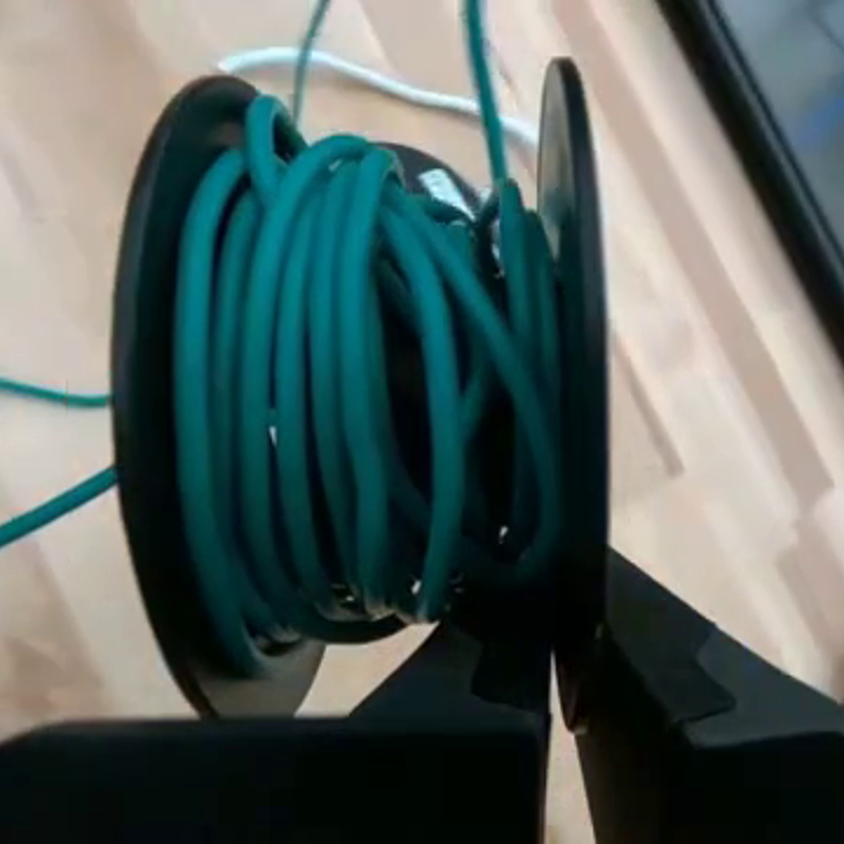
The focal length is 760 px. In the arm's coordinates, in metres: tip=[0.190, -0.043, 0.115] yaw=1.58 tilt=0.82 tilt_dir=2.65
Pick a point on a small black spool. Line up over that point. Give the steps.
Small black spool: pixel (195, 130)
Where the gripper would land: (313, 622)
Gap right in the picture ≈ -0.057 m
Gap up in the picture ≈ 0.043 m
Picture right, in the arm's axes = (cos(yaw), sin(yaw)) = (cos(1.58), sin(1.58)) = (-0.009, 1.000)
Picture up, in the arm's axes = (-sin(yaw), cos(yaw)) = (-1.000, -0.009)
Move = gap right × picture right + gap up × picture up = -0.057 × (-0.009, 1.000) + 0.043 × (-1.000, -0.009) = (-0.042, -0.057) m
Target = tip + move = (0.190, -0.043) + (-0.042, -0.057) = (0.148, -0.100) m
Length of the move = √((-0.042)² + (-0.057)²) = 0.071 m
Lined up before moving (within 0.02 m)? 0.071 ≥ 0.02, so no
